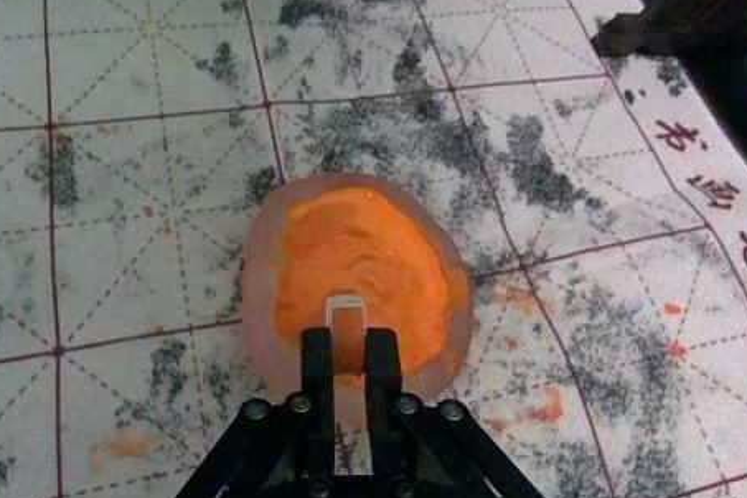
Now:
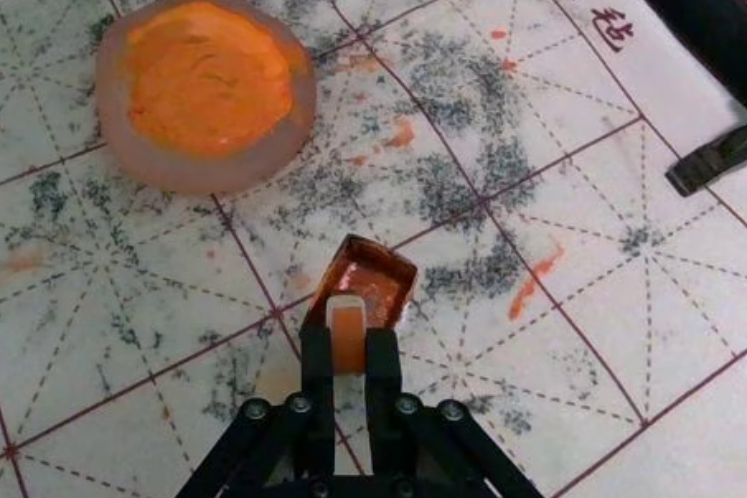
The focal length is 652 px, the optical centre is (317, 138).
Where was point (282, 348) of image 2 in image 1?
out of view
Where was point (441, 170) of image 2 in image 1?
[583, 463]
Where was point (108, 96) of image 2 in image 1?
[257, 276]
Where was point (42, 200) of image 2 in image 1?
[161, 374]
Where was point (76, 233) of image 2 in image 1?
[188, 426]
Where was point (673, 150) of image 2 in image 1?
out of view
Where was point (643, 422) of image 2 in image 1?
out of view
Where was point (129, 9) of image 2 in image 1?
[292, 167]
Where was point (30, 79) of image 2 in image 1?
[178, 224]
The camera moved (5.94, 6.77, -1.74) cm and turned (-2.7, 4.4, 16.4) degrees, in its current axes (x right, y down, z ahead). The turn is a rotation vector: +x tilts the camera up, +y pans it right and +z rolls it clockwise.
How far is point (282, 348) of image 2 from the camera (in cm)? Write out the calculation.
Same point in image 1: out of view, so can't triangulate
Depth by eye ≈ 23.7 cm
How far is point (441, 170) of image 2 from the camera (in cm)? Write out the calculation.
Same point in image 1: (583, 463)
Lens distortion: small
With the camera's turn undone = (583, 463) rotated by (2.7, -4.4, -16.4) degrees = (594, 340)
Parallax in y = 340 - 170 = 170 px
Pixels from centre = 340 - 138 = 202 px
Depth = (focal length × move down - pixels from centre × move ahead) / parallax = (652 × 6.77 - 202 × (-1.74)) / 170 = (4414.04 - (-351.48)) / 170 = 4765.52 / 170 = 28.0 cm
